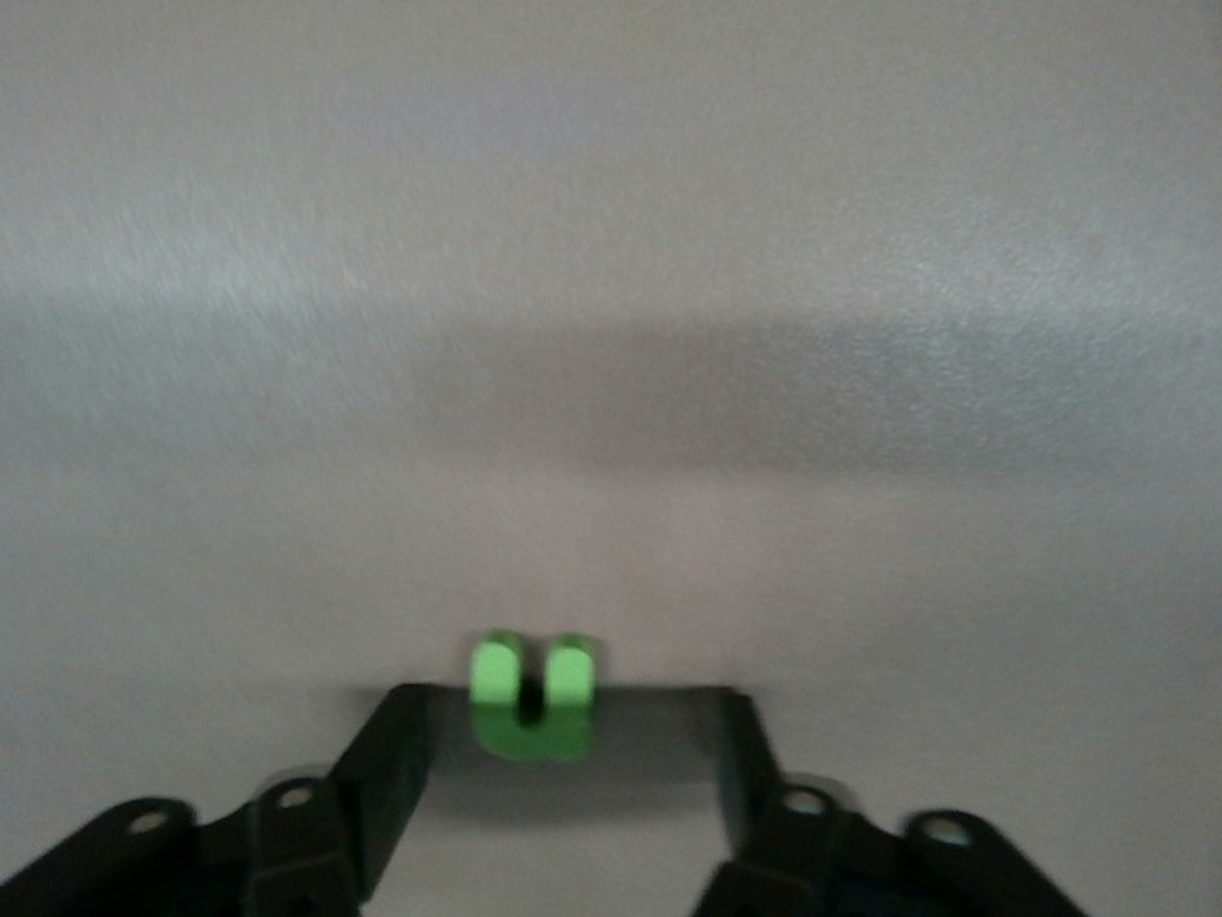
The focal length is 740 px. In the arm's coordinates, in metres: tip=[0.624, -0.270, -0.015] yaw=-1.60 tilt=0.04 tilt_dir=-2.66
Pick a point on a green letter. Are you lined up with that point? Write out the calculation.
Green letter: at (533, 738)
Where the gripper would land: (570, 746)
Error right in the image ~ -0.006 m
Error up in the image ~ 0.012 m
Image right, in the arm's axes = (cos(yaw), sin(yaw)) = (cos(-1.60), sin(-1.60)) = (-0.029, -1.000)
Image up, in the arm's axes = (-sin(yaw), cos(yaw)) = (1.000, -0.029)
Move = error right * image right + error up * image up = -0.006 * (-0.029, -1.000) + 0.012 * (1.000, -0.029) = (0.012, 0.006) m
New position = tip + move = (0.624, -0.270) + (0.012, 0.006) = (0.636, -0.264) m
Distance to move = sqrt(0.012**2 + 0.006**2) = 0.013 m
Lined up (within 0.02 m)? 0.013 < 0.02, so yes
